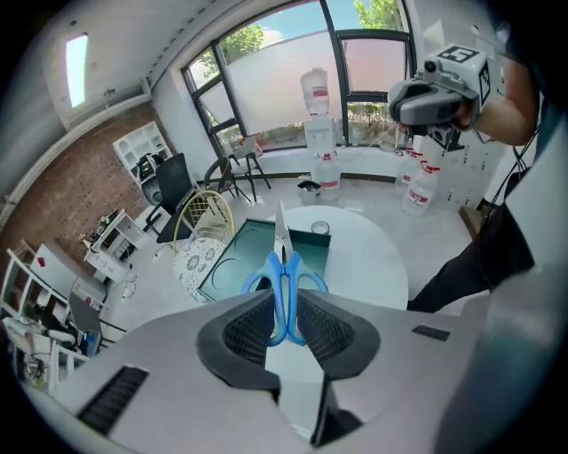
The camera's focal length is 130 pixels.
Looking at the surface at x=333, y=200 and the round white table at pixel x=368, y=267, the one further back is the surface at x=333, y=200.
In camera coordinates, the surface at x=322, y=141 has a depth of 1.42 meters.
From the lens, the surface at x=335, y=106 is about 1.51 meters away.
Seen from the camera, the surface at x=382, y=132 lies at a depth of 1.49 meters.
As for the surface at x=294, y=136 and the surface at x=313, y=159, the farther away is the surface at x=294, y=136.
The estimated distance from the surface at x=313, y=159 to the round white table at pixel x=368, y=267 is 1.46 meters.
The distance from the camera to the surface at x=321, y=187 comes out to 1.54 meters.
